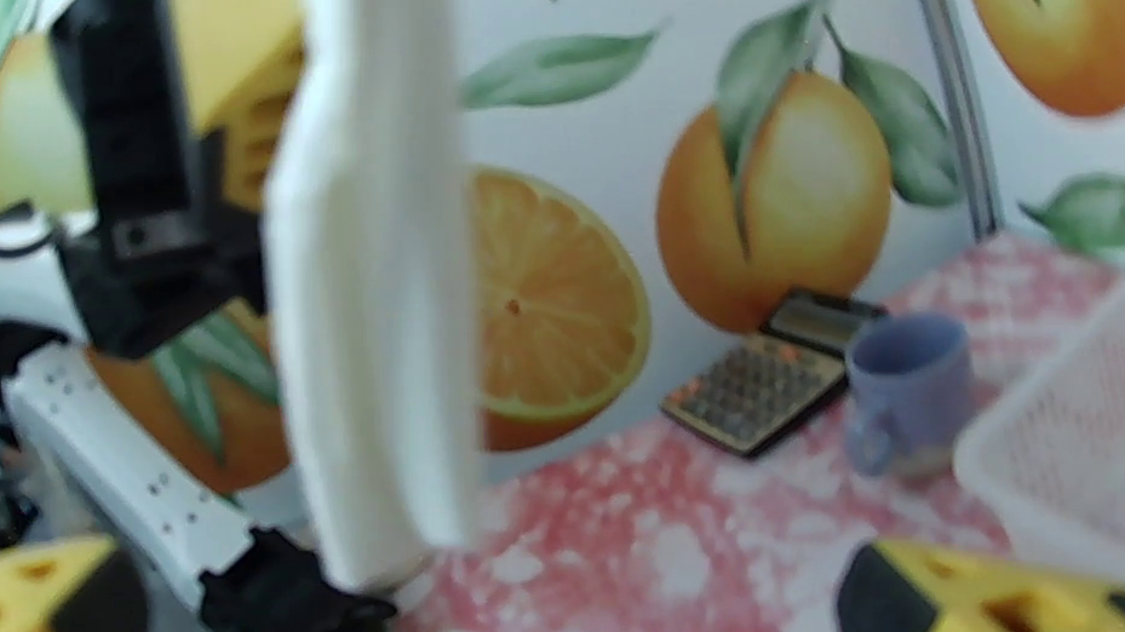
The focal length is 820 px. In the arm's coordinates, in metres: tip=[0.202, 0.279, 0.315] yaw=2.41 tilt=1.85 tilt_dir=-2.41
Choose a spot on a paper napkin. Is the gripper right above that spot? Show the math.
Paper napkin: at (373, 176)
Spot straight below the gripper: below the picture
Offset right in the picture ~ 0.000 m
Offset up in the picture ~ 0.030 m
Picture right, in the arm's axes = (cos(yaw), sin(yaw)) = (cos(2.41), sin(2.41)) = (-0.744, 0.668)
Picture up, in the arm's axes = (-sin(yaw), cos(yaw)) = (-0.668, -0.744)
Move = offset right * picture right + offset up * picture up = 0.000 * (-0.744, 0.668) + 0.030 * (-0.668, -0.744) = (-0.020, -0.022) m
Target = tip + move = (0.202, 0.279) + (-0.020, -0.022) = (0.182, 0.257) m
Length of the move = sqrt((-0.020)**2 + (-0.022)**2) = 0.030 m
Lined up (within 0.02 m)? 0.030 >= 0.02, so no
